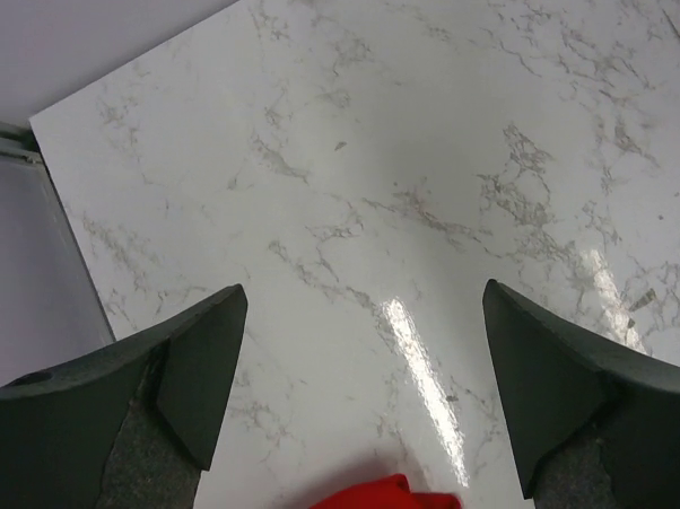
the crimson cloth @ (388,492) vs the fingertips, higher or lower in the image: Lower
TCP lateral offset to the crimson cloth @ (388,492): Right 1.8cm
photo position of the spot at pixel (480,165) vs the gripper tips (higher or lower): Higher
